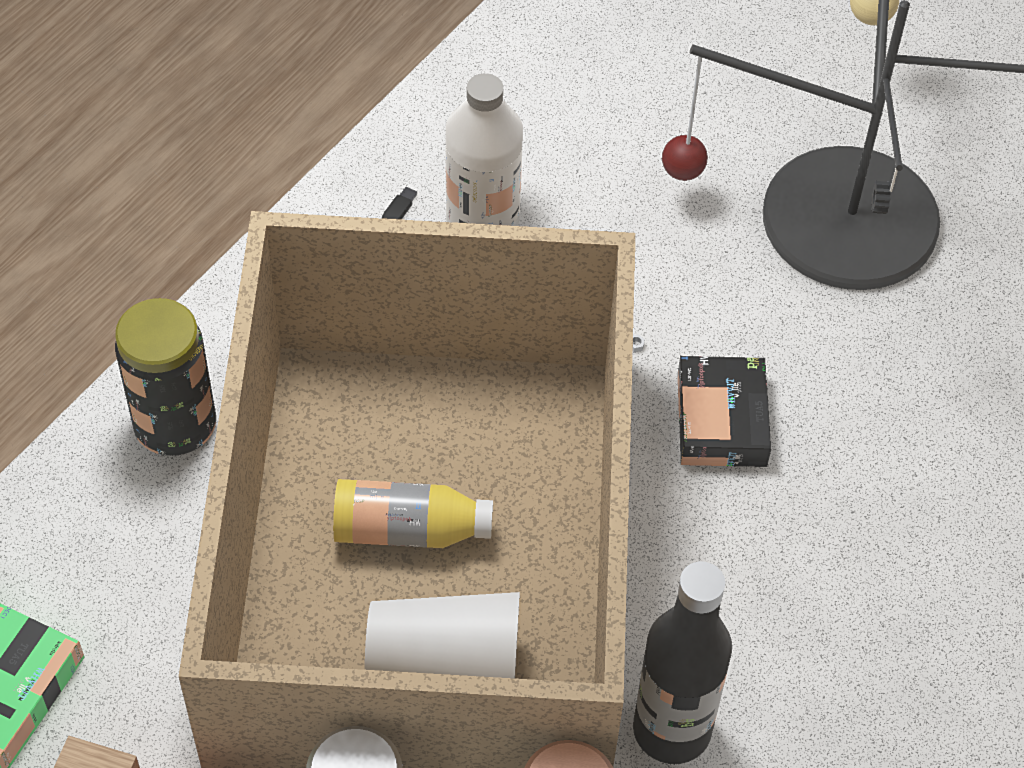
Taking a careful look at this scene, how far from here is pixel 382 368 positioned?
175.5 centimetres

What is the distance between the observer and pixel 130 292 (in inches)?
100.31

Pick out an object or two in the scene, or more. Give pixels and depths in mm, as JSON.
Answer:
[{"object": "cup", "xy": [444, 635], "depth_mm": 1528}, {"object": "jar", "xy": [165, 376], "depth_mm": 1609}]

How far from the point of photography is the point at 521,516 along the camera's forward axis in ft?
5.51

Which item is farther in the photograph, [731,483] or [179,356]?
[731,483]

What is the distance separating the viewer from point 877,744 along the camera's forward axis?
1579mm

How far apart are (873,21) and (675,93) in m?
0.20

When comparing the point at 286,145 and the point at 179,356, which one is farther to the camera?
the point at 286,145

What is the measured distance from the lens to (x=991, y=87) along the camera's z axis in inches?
76.77

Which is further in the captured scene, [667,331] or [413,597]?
[667,331]

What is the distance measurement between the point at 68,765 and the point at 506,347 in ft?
1.64

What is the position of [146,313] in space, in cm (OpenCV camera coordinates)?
(-28.2, -5.4, 161.9)

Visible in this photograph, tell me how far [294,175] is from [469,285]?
3.363 feet

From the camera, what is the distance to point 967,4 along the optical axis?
200.9 cm

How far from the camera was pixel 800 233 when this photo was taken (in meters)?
1.83

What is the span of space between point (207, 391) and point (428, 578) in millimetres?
231

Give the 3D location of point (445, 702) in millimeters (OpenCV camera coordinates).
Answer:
(-45, 216, 1422)

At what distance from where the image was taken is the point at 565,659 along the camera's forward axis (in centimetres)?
160.9
